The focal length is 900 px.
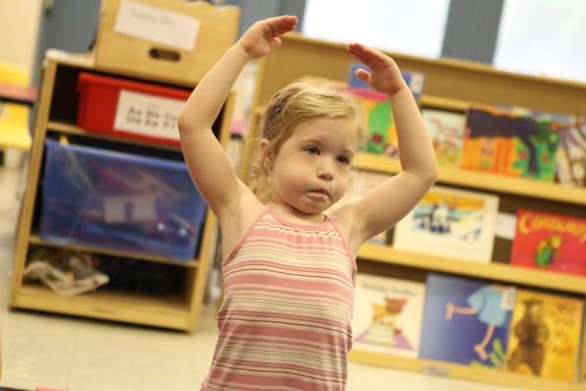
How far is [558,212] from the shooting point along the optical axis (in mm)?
2959

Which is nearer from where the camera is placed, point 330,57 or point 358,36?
point 330,57

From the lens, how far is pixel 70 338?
2.44 meters

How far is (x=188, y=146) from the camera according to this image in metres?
1.30

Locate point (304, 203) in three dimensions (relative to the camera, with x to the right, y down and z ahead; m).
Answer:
(0.02, 0.01, 1.32)

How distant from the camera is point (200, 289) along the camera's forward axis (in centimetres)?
275

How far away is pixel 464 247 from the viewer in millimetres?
2875

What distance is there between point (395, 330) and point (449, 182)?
0.50m

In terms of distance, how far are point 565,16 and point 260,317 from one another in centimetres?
500

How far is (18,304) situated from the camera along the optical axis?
265cm

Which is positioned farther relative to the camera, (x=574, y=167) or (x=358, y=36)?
(x=358, y=36)

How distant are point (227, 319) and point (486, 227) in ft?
5.81

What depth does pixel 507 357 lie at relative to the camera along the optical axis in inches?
112

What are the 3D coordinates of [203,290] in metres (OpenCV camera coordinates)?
(-0.30, 0.32, 2.97)

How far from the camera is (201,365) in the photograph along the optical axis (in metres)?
2.40

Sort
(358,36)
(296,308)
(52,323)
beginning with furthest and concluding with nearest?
(358,36) > (52,323) > (296,308)

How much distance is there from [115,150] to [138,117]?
1.06ft

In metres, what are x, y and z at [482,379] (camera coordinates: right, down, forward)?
(0.59, 0.57, 2.80)

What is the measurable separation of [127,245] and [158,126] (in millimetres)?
374

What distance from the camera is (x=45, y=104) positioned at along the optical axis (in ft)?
8.71

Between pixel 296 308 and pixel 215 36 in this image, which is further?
pixel 215 36

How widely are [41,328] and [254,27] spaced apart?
1.49 metres

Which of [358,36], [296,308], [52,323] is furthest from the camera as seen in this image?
[358,36]
